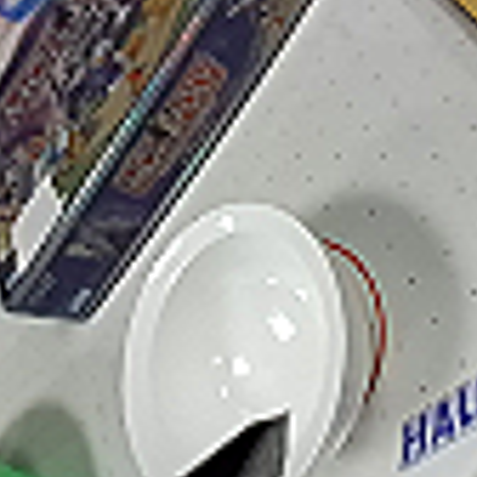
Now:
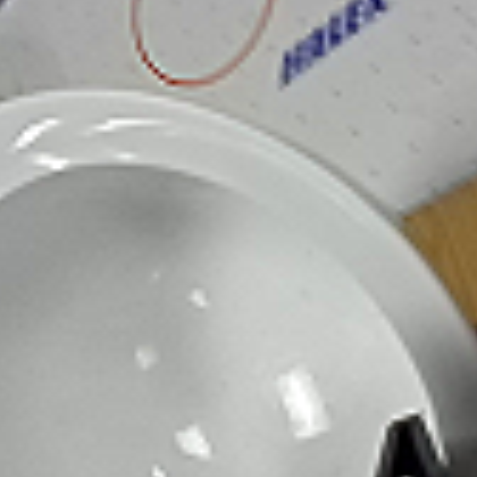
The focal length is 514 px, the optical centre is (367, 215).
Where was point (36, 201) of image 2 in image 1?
out of view
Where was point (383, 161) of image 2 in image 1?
out of view
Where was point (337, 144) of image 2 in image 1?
out of view
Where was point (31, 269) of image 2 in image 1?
out of view
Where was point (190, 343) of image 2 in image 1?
out of view
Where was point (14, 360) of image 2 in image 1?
out of view
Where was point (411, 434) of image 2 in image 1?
on the gripper
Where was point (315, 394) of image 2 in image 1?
out of view
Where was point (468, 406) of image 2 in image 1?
out of view
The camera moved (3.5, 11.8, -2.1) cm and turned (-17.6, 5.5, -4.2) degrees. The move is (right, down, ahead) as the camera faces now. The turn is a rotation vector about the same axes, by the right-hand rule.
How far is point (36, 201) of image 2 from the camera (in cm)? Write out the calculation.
Same point in image 1: out of view, so can't triangulate
Estimated depth ≈ 15.3 cm
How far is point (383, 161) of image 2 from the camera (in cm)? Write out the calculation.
Same point in image 1: out of view, so can't triangulate
Estimated depth ≈ 26.8 cm
